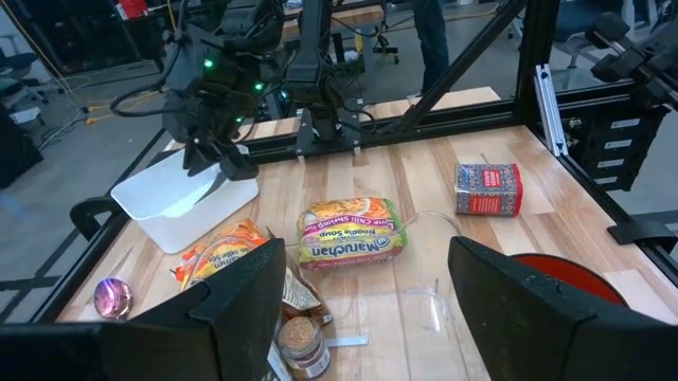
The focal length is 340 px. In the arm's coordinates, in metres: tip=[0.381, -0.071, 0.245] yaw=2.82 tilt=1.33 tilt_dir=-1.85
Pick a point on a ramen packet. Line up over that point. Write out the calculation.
Ramen packet: pixel (352, 234)
Where the gripper would land: below the picture
Offset right in the picture ≈ -0.033 m
Offset up in the picture ≈ 0.244 m
Picture right, in the arm's axes = (cos(yaw), sin(yaw)) = (cos(2.82), sin(2.82)) = (-0.949, 0.316)
Picture up, in the arm's axes = (-sin(yaw), cos(yaw)) = (-0.316, -0.949)
Move = offset right × picture right + offset up × picture up = -0.033 × (-0.949, 0.316) + 0.244 × (-0.316, -0.949) = (-0.046, -0.242) m
Target = tip + move = (0.381, -0.071) + (-0.046, -0.242) = (0.335, -0.313) m
Distance to move = √((-0.046)² + (-0.242)²) = 0.246 m
Lined up before moving (within 0.02 m)? 0.246 ≥ 0.02, so no
